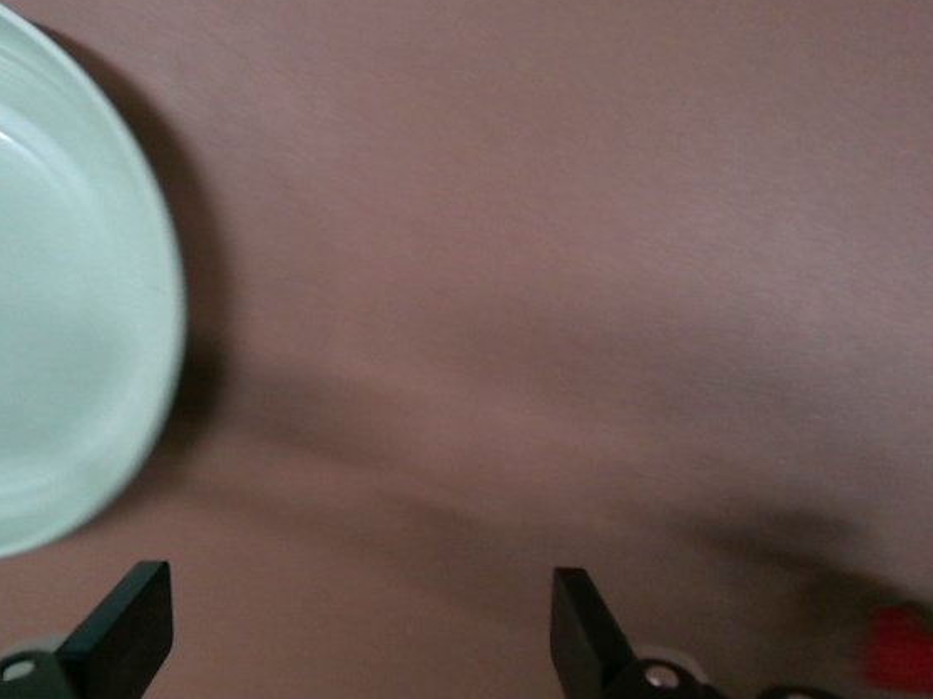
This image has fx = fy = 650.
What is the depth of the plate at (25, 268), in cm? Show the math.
Real size ≈ 17.4 cm
Opposite edges: (25, 20), (25, 551)
Size in pixels = 551 - 20 = 531 px
Distance = focal length · real size / size in pixels = 650 · 17.4 / 531 = 21.3 cm
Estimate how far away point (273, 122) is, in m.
0.219
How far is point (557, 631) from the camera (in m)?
0.145
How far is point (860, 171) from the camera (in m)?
0.212
